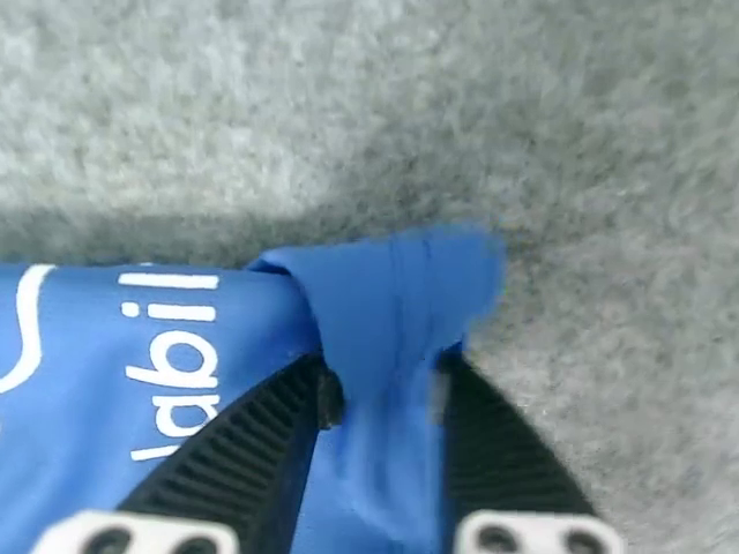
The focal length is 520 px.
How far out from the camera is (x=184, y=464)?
3.43 inches

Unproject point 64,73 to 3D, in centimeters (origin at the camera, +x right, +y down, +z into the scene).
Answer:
(-6.2, -4.0, 10.2)

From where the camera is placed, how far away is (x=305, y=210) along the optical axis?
0.113 metres

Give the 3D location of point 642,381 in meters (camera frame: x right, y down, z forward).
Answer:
(0.066, 0.026, 0.131)

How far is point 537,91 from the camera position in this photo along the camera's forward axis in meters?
0.100

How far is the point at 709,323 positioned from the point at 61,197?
14.9 centimetres

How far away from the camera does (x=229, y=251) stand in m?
0.117

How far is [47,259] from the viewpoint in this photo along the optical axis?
0.120m

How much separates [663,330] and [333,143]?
0.088m

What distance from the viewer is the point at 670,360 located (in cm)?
12.8

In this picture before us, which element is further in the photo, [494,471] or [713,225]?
[713,225]

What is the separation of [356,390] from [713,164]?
8.9cm

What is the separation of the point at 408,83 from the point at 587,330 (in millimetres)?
71

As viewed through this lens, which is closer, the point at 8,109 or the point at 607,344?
the point at 8,109

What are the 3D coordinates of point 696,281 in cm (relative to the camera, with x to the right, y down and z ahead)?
(7.1, 0.1, 11.8)

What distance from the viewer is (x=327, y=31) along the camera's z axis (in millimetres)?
97

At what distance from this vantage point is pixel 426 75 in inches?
3.93

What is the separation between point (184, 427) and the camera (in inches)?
5.02

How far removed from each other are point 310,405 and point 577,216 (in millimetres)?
70

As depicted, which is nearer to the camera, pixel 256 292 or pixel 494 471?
pixel 494 471
